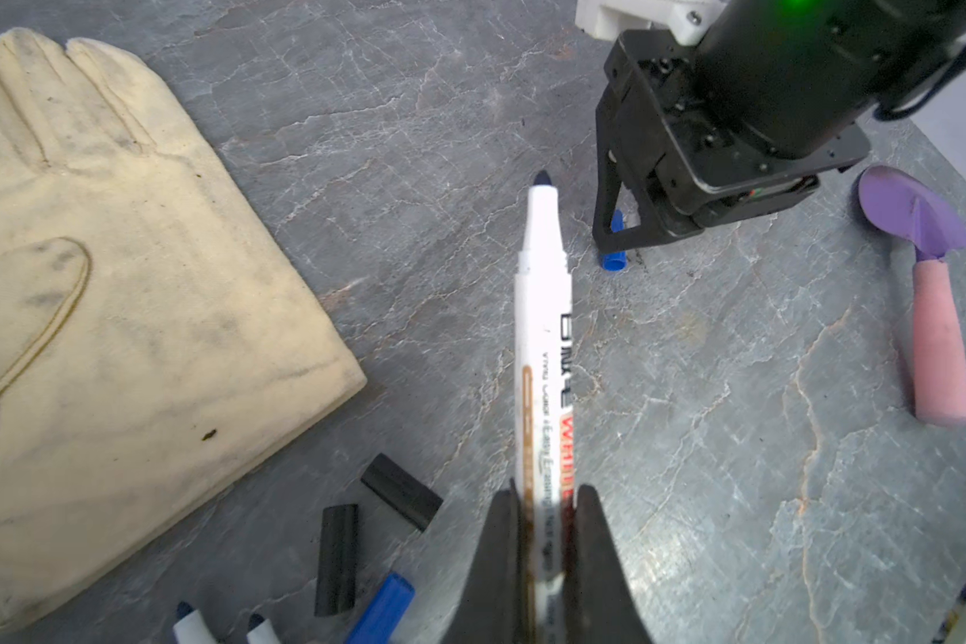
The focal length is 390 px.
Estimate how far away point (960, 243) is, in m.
0.275
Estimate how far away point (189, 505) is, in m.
0.149
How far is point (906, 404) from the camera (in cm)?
25.0
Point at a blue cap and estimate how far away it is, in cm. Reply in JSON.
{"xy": [385, 611], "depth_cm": 14.7}
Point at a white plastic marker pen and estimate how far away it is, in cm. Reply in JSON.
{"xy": [542, 290], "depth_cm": 7.4}
